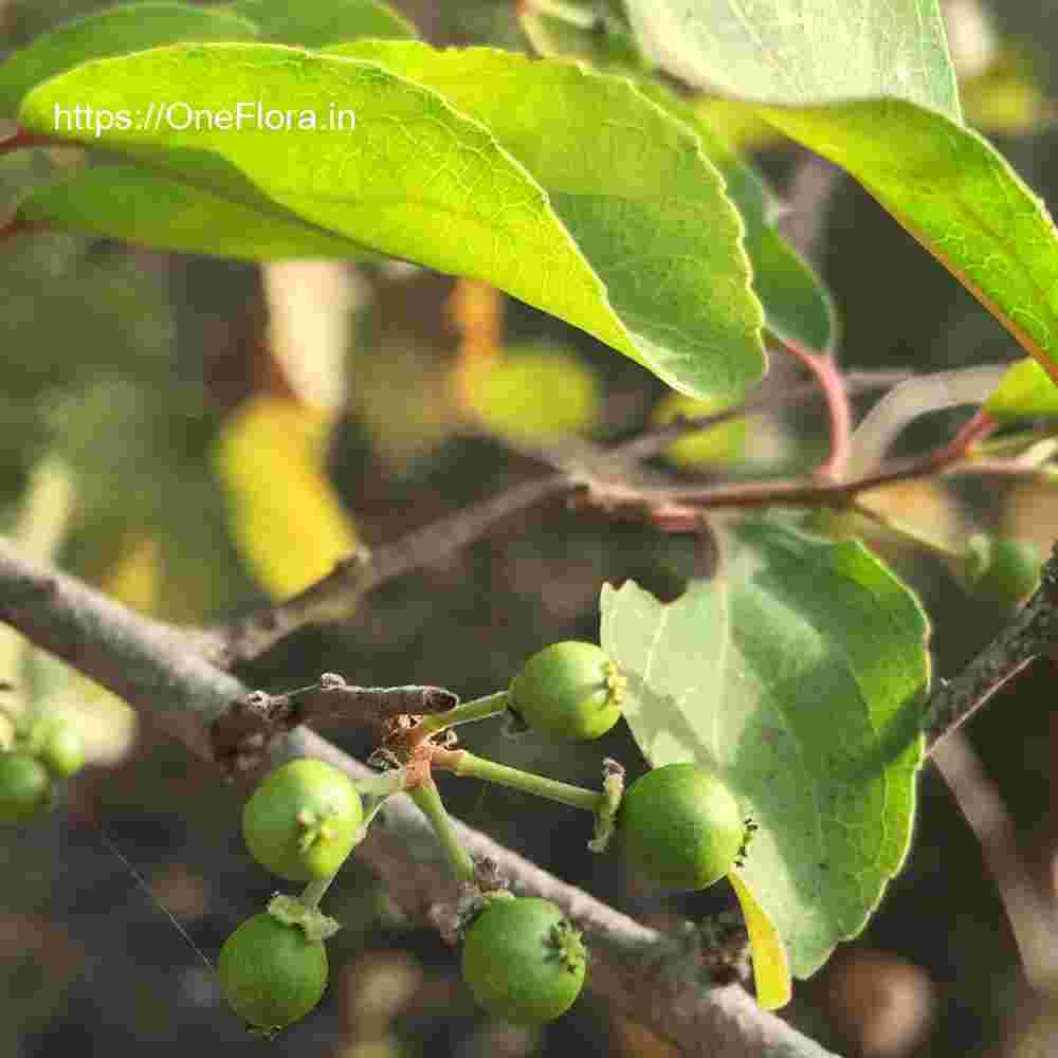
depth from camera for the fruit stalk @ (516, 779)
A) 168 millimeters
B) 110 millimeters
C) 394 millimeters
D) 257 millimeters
A
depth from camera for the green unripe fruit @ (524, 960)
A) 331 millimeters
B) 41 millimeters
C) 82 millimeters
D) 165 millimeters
D
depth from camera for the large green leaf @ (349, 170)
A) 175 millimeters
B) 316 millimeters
A
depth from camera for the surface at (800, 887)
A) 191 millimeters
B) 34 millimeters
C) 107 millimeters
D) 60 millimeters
A
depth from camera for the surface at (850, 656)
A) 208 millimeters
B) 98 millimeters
A
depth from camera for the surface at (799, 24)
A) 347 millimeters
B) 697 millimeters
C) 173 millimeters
C
